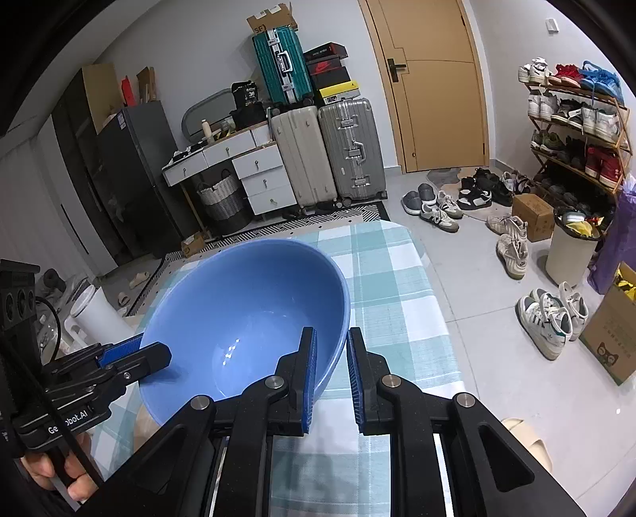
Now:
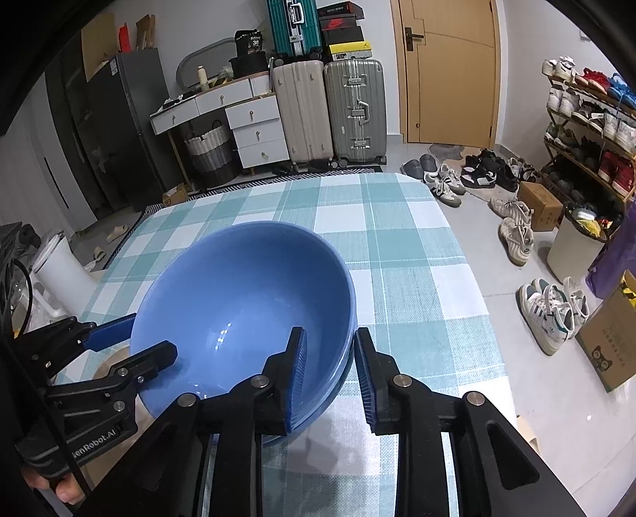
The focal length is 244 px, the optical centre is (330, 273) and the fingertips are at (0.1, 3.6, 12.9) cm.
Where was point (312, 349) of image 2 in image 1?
[320, 353]
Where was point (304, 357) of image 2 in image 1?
[315, 358]
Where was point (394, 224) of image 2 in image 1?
[376, 269]
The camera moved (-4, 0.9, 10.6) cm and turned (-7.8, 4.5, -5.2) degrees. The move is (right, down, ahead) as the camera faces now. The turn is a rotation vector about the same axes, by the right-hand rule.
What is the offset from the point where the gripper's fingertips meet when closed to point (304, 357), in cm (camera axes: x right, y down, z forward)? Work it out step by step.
Same point in image 1: (315, 358)
Lens distortion: too large to triangulate
Depth by eye ≈ 11.6 cm
Right of the camera ≈ -1.3 cm
Down from the camera ≈ 4.2 cm
Offset = (right, down, depth) − fingertips = (-1.3, 4.2, 11.6) − (0.1, 3.6, 12.9) = (-1.4, 0.6, -1.3) cm
Would the fingertips close on that exact spot? yes
